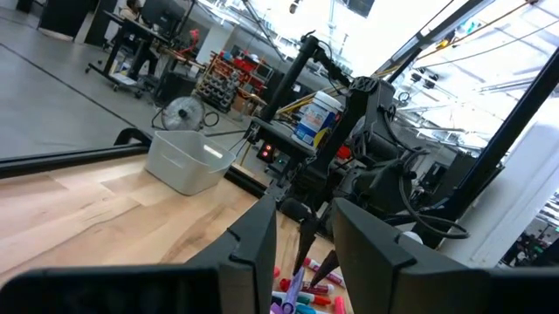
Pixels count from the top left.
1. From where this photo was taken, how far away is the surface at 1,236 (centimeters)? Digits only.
32.4
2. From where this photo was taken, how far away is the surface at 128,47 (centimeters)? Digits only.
431.6
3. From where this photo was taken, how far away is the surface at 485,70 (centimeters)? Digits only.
442.7
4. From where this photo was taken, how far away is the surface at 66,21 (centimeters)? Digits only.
451.4
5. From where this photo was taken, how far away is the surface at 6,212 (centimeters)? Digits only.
35.9
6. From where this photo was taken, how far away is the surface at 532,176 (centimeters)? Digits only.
339.0
